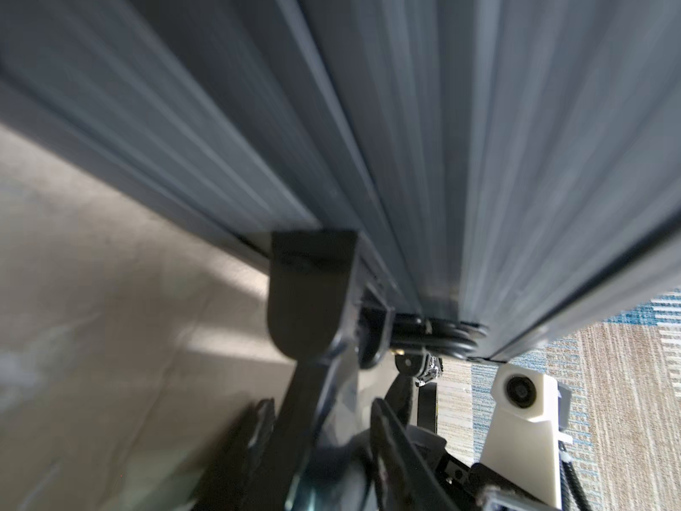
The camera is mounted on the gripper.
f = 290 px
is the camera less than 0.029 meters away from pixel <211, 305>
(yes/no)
no
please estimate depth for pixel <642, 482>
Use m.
I'd say 0.554 meters.
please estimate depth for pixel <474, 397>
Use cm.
Close to 67.4 centimeters.
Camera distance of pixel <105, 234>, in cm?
It's 4.9 centimeters away.
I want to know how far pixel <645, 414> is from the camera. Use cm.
That's 58.1 centimeters.
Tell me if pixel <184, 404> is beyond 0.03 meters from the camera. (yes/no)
yes
